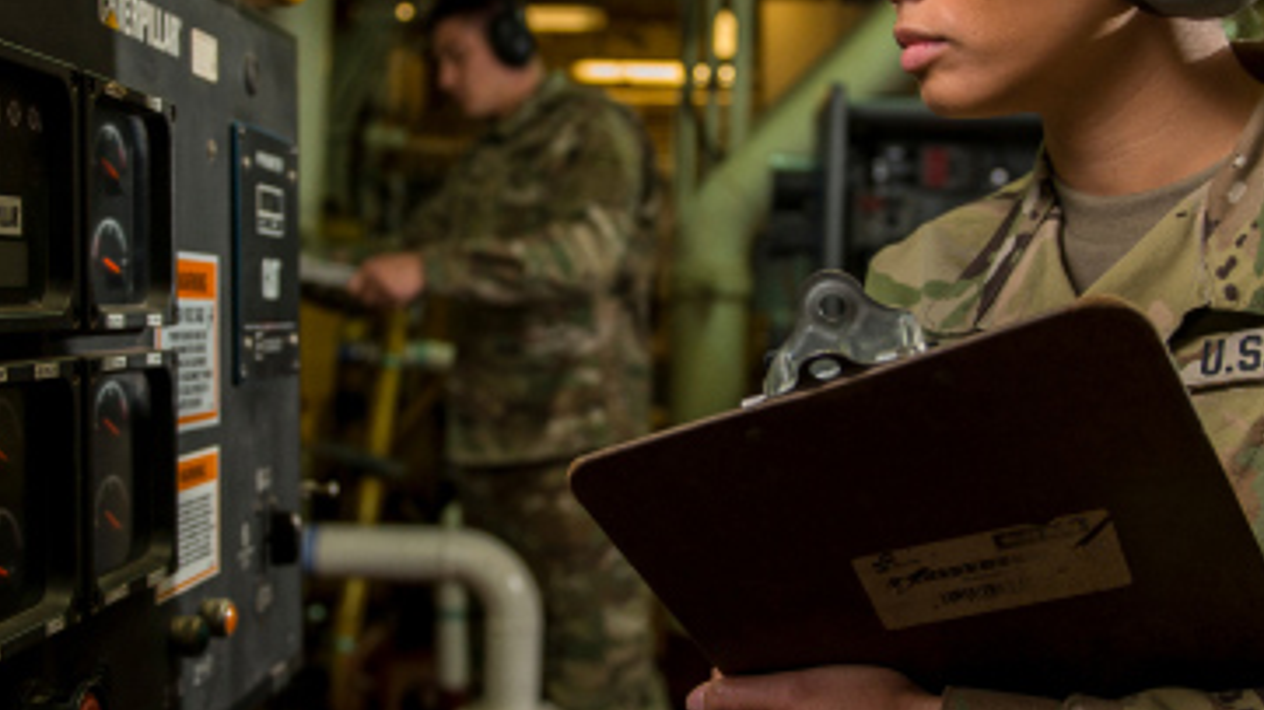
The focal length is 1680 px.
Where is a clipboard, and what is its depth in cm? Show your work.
Position in the image: (964, 519)
Opposite edges: (579, 498), (1251, 533)
Apparent size = sqrt((1251 - 579)**2 + (533 - 498)**2) = 673 px
True size ~ 27.5 cm
Depth = focal length * true size / apparent size = 1680 * 27.5 / 673 = 68.6 cm
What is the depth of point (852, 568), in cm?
71.9
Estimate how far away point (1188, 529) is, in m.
0.659
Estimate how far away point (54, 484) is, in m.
0.842
